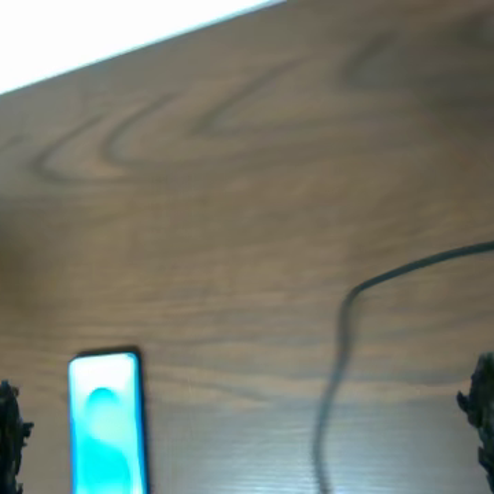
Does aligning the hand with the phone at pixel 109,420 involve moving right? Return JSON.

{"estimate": false}

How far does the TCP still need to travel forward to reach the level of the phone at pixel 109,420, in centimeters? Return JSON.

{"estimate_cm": 21.6}

